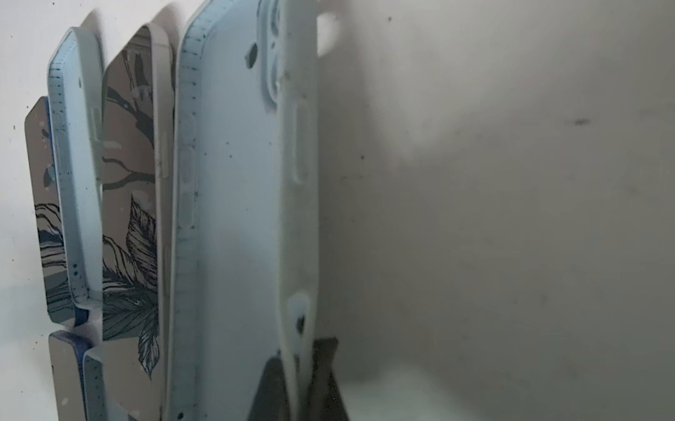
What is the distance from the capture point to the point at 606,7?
75 mm

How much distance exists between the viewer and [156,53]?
15.3cm

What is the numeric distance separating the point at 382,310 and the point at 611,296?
5.2 cm

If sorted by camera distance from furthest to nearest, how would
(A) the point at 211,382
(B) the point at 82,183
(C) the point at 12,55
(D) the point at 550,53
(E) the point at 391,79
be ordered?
(C) the point at 12,55, (B) the point at 82,183, (A) the point at 211,382, (E) the point at 391,79, (D) the point at 550,53

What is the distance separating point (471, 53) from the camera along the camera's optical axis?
9.0 cm

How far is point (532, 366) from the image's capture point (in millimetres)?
96

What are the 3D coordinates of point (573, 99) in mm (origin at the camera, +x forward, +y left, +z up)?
(81, -44, 20)

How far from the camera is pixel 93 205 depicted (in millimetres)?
233

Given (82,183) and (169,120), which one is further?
(82,183)

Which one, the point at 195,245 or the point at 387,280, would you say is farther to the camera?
the point at 195,245

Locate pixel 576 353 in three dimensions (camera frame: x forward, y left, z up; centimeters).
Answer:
(9.0, -4.5, -2.4)

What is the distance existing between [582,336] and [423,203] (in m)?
0.04

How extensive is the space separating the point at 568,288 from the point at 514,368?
0.02 meters

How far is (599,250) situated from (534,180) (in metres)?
0.02

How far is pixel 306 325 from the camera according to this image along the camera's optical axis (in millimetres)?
95

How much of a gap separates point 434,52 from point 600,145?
37 mm

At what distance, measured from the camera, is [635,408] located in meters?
0.09

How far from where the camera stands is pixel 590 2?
76 millimetres

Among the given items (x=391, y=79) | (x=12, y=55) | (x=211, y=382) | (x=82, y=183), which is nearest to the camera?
(x=391, y=79)

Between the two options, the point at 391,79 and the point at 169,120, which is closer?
the point at 391,79

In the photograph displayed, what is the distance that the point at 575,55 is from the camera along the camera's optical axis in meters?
0.08

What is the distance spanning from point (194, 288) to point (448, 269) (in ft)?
0.29

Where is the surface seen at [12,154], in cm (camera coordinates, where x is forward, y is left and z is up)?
(37.7, 31.4, 5.0)
